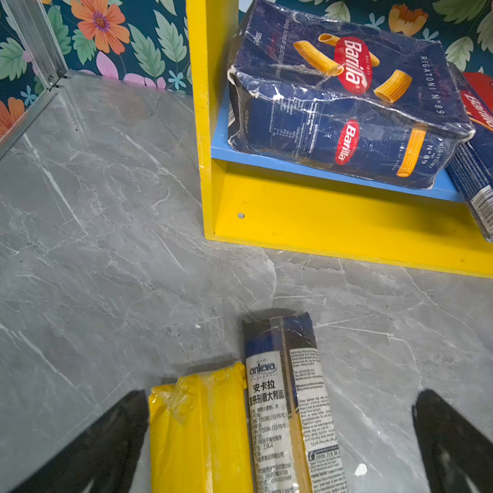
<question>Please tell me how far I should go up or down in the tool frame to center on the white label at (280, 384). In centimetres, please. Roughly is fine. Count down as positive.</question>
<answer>14</answer>
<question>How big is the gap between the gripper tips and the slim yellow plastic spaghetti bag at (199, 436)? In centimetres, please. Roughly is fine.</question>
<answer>19</answer>
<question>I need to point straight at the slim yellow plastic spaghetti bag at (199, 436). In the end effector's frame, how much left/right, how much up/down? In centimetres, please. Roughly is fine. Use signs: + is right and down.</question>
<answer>[-7, 15]</answer>
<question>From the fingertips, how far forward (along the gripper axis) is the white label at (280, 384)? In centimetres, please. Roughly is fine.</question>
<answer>12</answer>
